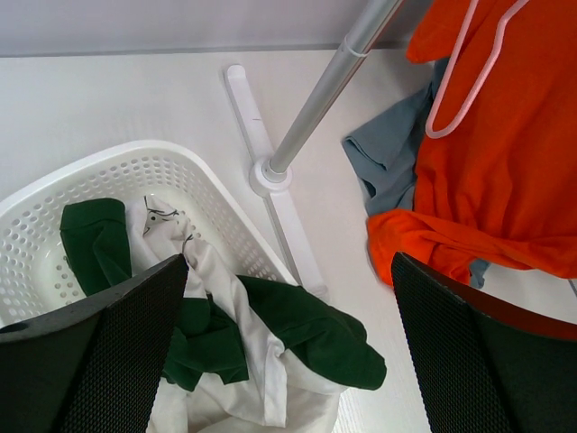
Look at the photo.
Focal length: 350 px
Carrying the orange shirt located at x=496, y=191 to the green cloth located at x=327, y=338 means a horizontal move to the left in the frame.
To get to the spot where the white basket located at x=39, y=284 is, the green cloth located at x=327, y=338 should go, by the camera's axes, 30.7 cm left, 4.4 cm up and 3.9 cm forward.
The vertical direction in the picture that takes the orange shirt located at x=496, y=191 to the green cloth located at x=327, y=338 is down.
